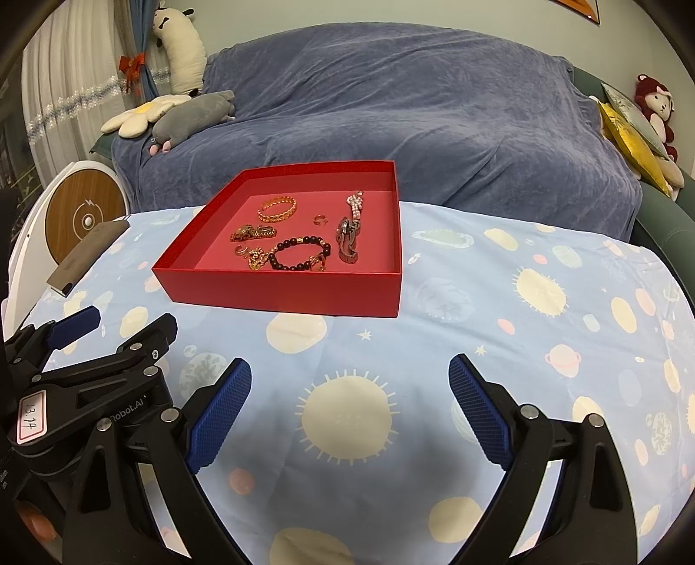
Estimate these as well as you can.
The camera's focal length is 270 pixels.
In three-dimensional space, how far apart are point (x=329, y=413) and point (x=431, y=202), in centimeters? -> 68.2 cm
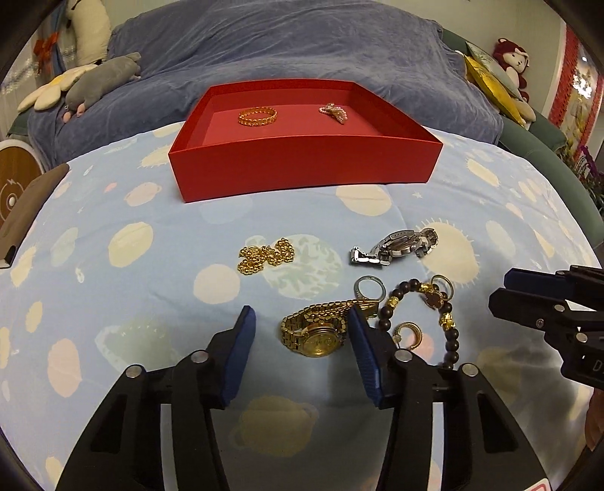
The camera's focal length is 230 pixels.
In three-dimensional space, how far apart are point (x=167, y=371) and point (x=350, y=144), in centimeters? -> 18.4 cm
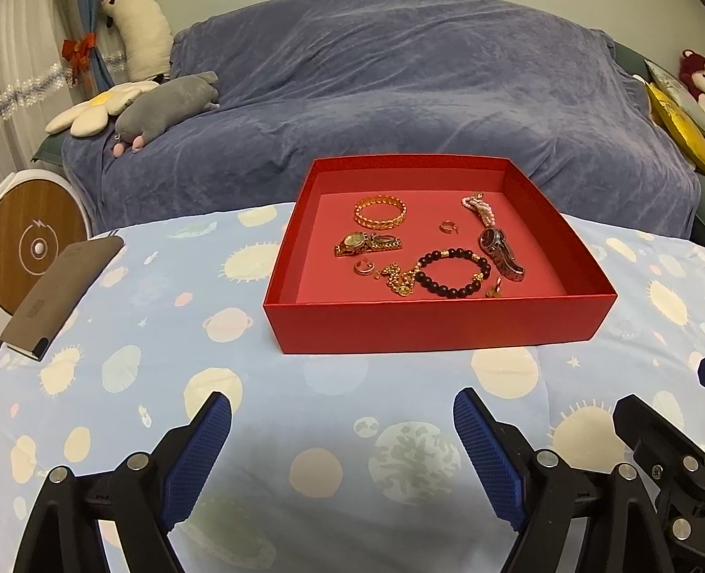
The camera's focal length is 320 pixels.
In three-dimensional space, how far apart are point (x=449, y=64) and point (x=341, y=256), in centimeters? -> 99.7 cm
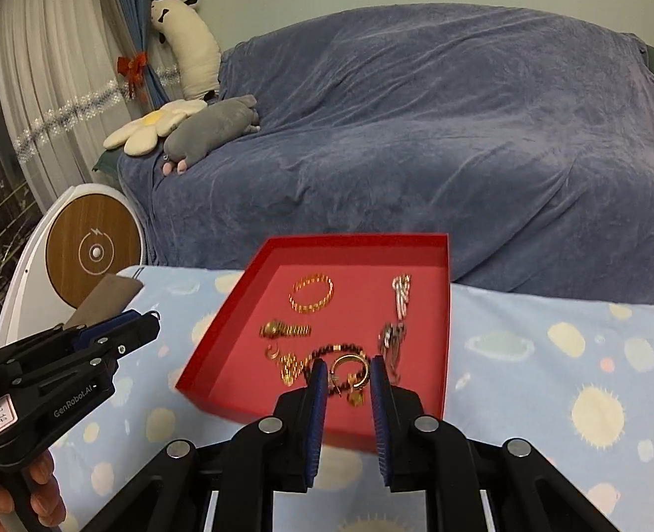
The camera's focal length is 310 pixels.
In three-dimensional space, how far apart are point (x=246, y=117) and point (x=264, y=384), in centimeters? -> 117.8 cm
